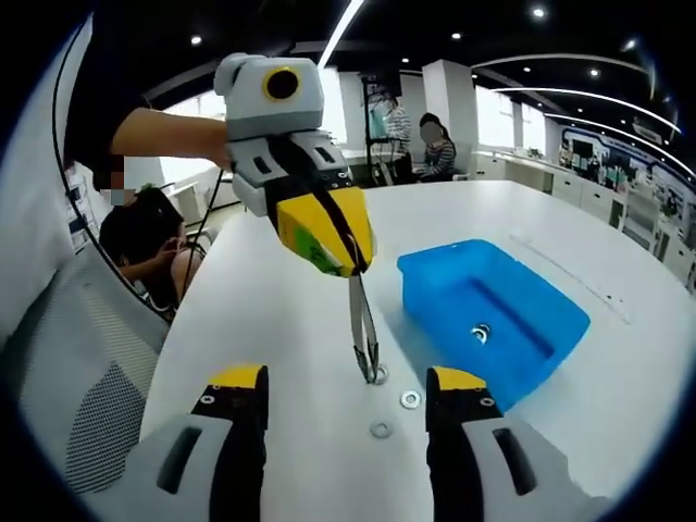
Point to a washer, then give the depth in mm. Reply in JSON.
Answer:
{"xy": [382, 374], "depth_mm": 167}

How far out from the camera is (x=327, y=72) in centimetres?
317.2

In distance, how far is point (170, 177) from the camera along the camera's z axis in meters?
3.322

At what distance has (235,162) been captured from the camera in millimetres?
125

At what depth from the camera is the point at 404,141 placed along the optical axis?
2007mm

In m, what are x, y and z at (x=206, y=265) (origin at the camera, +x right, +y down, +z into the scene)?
(-0.261, 0.001, 0.361)

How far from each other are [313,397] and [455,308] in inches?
6.38

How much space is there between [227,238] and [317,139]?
0.399m

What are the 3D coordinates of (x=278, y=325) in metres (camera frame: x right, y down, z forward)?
(-0.073, 0.063, 0.225)

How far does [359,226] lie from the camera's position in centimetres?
11.1

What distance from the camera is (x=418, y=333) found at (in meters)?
0.200

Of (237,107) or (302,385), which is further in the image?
(302,385)

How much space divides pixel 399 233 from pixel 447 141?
1.983 m

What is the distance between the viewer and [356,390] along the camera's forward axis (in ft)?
0.515

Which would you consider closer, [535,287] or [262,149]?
[262,149]

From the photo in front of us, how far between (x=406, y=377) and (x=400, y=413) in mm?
32

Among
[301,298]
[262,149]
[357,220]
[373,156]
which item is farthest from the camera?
[373,156]

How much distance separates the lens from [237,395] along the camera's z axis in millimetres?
73
